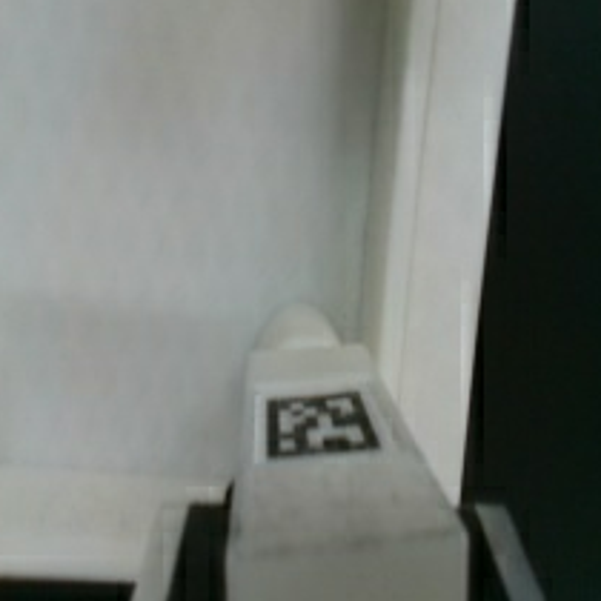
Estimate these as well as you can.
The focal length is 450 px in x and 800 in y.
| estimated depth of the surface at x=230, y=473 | 0.153 metres. |
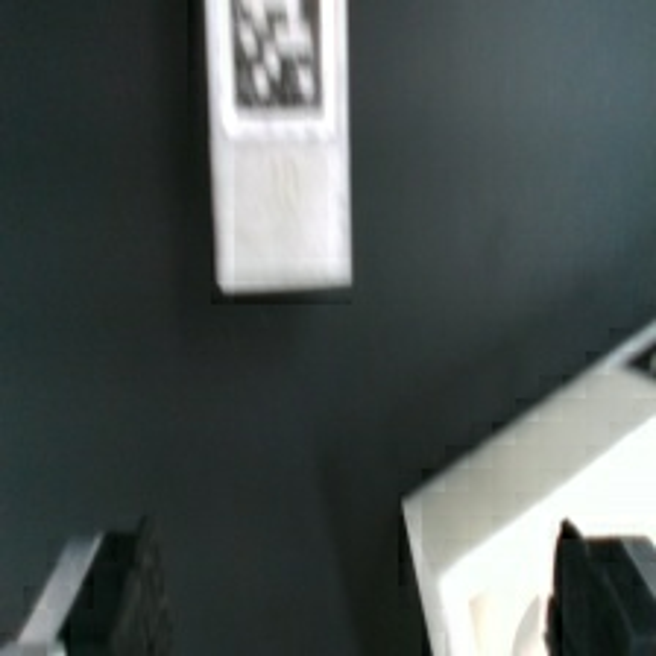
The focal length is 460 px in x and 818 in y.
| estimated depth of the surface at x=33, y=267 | 0.127 metres. |
